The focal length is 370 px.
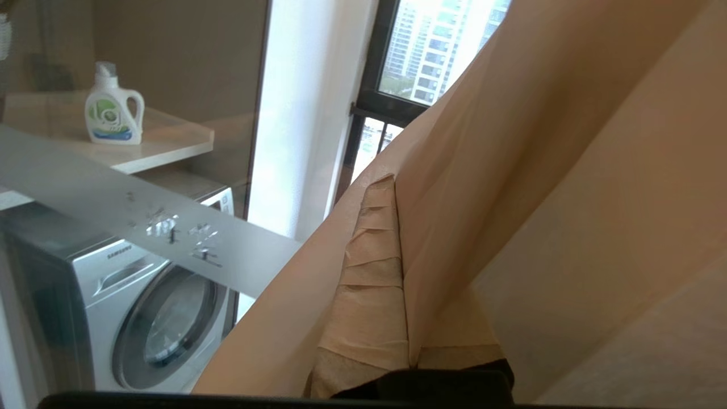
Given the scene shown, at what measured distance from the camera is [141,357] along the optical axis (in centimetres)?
108.0

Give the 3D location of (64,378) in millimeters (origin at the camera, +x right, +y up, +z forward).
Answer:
(-784, -433, 943)

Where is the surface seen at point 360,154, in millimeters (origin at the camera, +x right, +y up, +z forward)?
(-42, 278, 1879)

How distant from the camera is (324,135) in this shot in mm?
1767

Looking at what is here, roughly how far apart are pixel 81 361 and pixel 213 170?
0.69 metres

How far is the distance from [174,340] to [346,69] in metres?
1.28

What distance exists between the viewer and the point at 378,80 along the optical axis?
1753 mm

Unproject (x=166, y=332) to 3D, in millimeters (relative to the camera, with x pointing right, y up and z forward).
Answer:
(-644, -391, 1167)

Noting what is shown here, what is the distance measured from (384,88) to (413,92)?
138 mm

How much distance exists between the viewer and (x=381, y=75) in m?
1.75

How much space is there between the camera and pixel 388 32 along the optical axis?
167.5cm

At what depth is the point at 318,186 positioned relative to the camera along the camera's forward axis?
1877 mm

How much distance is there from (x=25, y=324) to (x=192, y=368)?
0.67 m

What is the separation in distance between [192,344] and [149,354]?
0.22 m

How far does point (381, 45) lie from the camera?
1693 mm

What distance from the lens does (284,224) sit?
1805mm

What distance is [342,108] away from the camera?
1.74m
